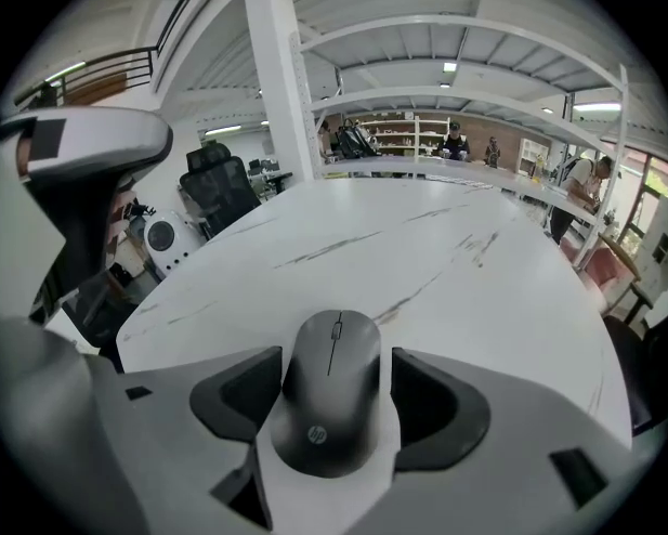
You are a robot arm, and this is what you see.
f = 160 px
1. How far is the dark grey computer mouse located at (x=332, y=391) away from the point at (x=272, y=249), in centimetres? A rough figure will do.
21cm
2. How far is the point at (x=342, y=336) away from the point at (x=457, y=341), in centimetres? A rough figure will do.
9cm
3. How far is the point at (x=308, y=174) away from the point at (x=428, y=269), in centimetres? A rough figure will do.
111cm
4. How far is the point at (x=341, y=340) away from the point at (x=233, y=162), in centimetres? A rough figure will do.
147cm
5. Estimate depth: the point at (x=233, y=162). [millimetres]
1009mm
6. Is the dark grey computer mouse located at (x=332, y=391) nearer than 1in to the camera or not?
No
